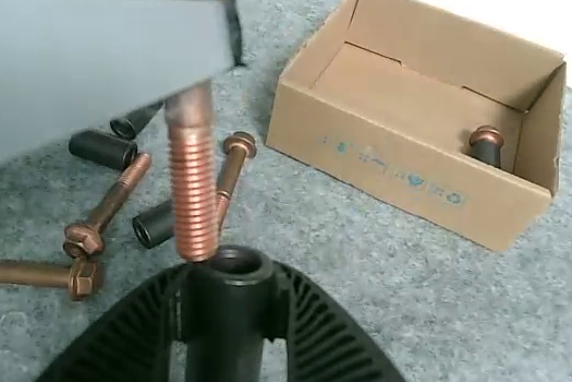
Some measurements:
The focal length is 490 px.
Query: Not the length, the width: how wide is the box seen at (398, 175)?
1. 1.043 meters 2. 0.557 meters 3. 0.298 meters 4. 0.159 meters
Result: 4
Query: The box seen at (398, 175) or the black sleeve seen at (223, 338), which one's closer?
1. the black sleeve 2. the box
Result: 1
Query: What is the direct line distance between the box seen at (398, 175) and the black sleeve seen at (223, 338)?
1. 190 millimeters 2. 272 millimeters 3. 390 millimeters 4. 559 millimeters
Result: 1
